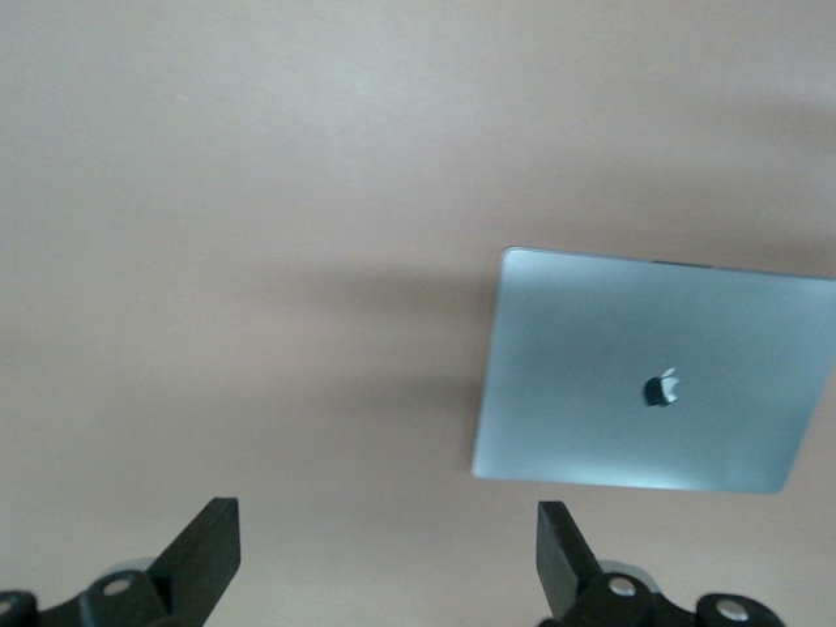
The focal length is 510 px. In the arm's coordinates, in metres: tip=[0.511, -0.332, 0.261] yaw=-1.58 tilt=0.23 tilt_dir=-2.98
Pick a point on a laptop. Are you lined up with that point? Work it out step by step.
Laptop: at (653, 372)
Spot straight below the gripper: (395, 296)
Error right in the picture ~ 0.221 m
Error up in the picture ~ -0.076 m
Picture right, in the arm's axes = (cos(yaw), sin(yaw)) = (cos(-1.58), sin(-1.58)) = (-0.009, -1.000)
Picture up, in the arm's axes = (-sin(yaw), cos(yaw)) = (1.000, -0.009)
Move = error right * picture right + error up * picture up = 0.221 * (-0.009, -1.000) + (-0.076) * (1.000, -0.009) = (-0.078, -0.220) m
New position = tip + move = (0.511, -0.332) + (-0.078, -0.220) = (0.433, -0.552) m
Distance to move = sqrt((-0.078)**2 + (-0.220)**2) = 0.233 m
Lined up (within 0.02 m)? 0.233 >= 0.02, so no
